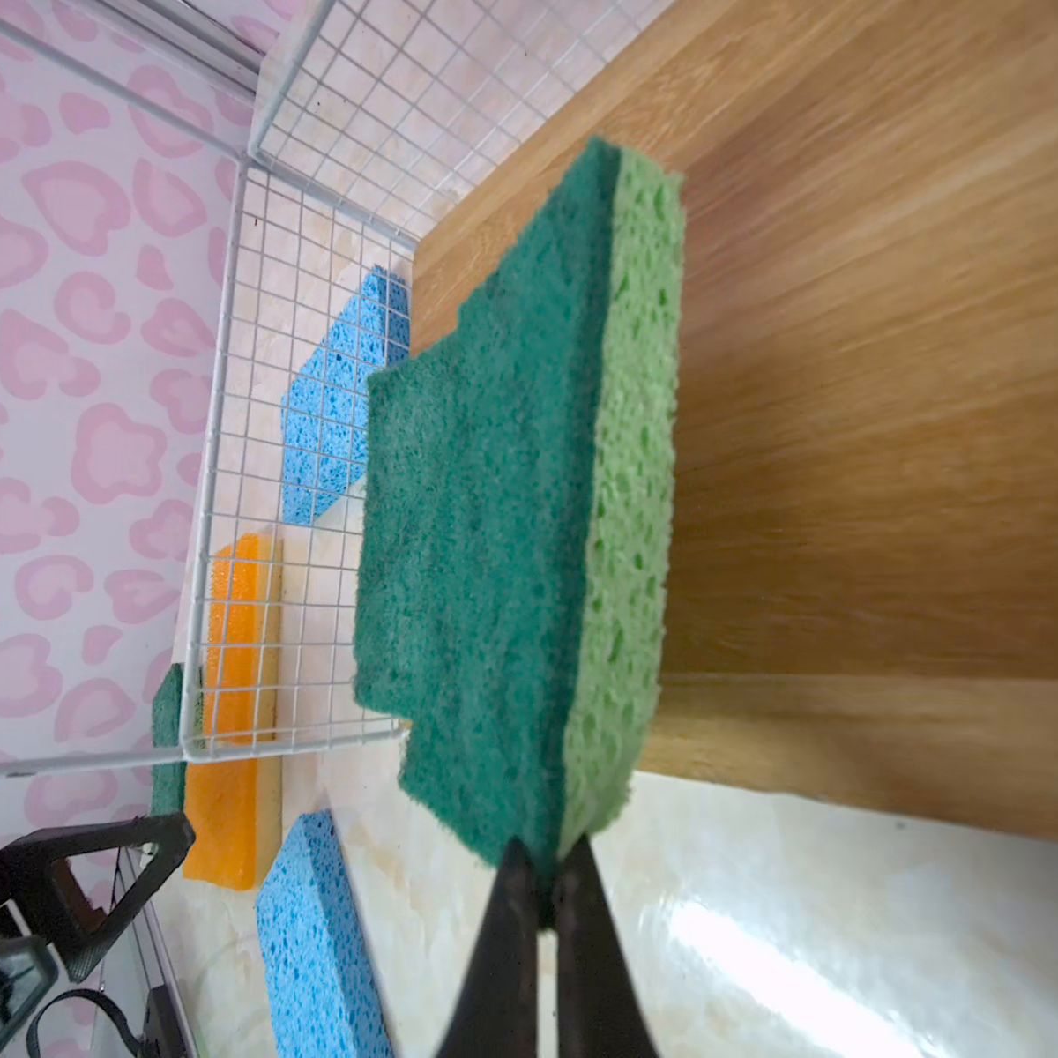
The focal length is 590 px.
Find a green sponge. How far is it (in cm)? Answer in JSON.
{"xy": [507, 637], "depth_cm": 10.3}
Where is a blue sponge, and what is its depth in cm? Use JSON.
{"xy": [325, 1004], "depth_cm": 24.1}
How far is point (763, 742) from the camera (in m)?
0.12
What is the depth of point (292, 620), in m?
0.34
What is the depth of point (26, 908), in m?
0.27
